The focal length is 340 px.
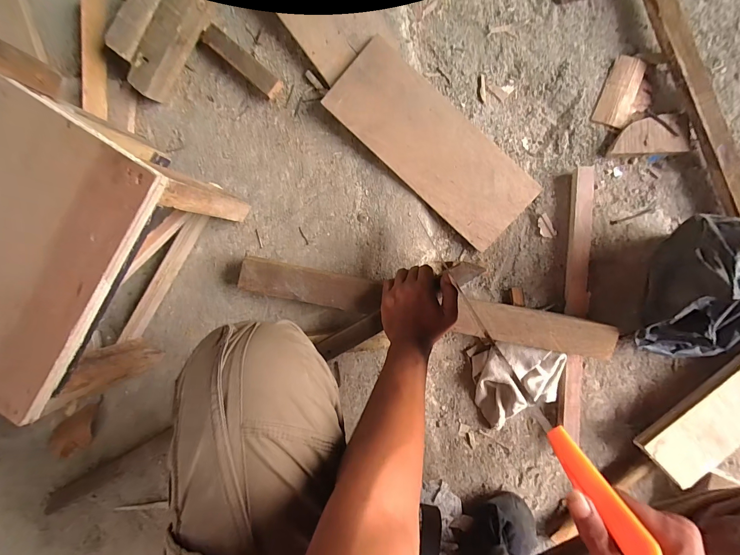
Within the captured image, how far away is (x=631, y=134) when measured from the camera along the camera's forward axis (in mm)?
503

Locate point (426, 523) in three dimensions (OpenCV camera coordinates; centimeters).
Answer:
(6.2, 26.5, 36.3)

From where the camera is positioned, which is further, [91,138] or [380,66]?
[380,66]

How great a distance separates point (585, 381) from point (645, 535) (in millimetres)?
324

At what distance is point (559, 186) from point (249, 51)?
539mm

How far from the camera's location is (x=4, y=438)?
2.038 feet

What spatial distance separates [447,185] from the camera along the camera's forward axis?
0.522 metres

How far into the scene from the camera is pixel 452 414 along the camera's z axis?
1.808ft

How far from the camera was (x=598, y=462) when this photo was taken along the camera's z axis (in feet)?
1.760

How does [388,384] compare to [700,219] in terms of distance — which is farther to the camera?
[700,219]

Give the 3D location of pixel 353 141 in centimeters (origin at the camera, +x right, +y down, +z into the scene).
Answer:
(-2.7, -21.7, 53.6)

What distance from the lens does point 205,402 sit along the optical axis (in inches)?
10.07

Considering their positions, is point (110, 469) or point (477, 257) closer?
point (477, 257)

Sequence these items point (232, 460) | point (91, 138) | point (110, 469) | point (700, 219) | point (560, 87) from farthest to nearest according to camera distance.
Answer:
point (110, 469), point (560, 87), point (700, 219), point (91, 138), point (232, 460)

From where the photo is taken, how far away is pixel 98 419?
1.948 feet

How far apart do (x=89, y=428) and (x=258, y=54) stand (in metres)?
0.714

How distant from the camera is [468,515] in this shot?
544 millimetres

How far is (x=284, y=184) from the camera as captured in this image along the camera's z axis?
1.807ft

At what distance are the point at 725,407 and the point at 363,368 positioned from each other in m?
0.523

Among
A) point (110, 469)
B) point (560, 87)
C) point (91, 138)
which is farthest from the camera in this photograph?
point (110, 469)

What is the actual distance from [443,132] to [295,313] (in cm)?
36.8

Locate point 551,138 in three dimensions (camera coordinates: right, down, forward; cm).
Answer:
(28.9, -22.1, 53.5)

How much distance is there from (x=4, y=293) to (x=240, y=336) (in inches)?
16.93
